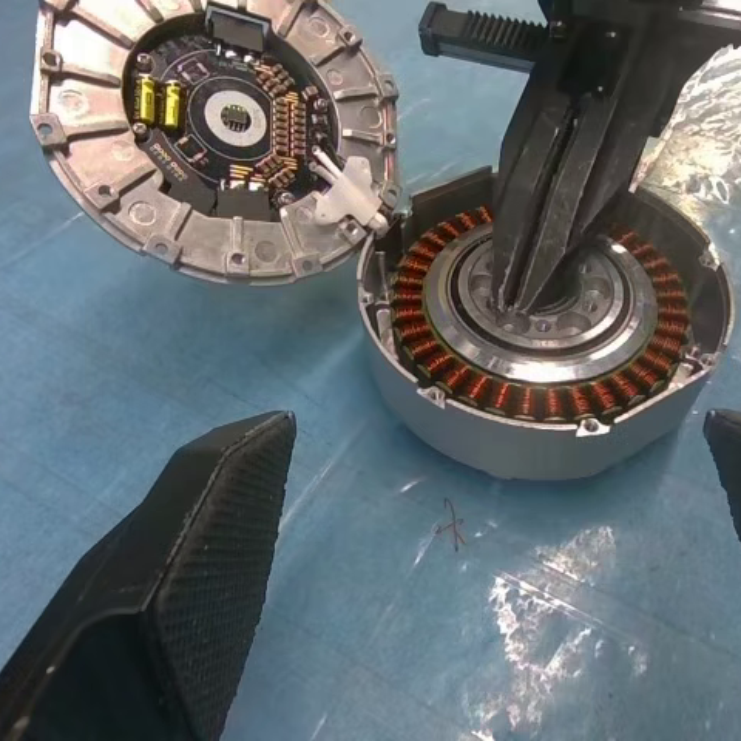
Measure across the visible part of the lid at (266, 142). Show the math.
Real size ≈ 8.8 cm
Opposite edges: (40, 142), (395, 142)
Size in the image = 395 - 40 = 355 px
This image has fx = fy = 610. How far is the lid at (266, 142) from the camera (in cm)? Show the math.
Depth = focal length × real size / size in the image = 610 × 8.8 / 355 = 15.1 cm
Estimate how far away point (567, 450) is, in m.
0.13
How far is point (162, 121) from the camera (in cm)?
14.8
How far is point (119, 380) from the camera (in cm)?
17.8
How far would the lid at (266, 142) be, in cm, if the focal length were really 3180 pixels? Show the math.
Depth = focal length × real size / size in the image = 3180 × 8.8 / 355 = 78.8 cm
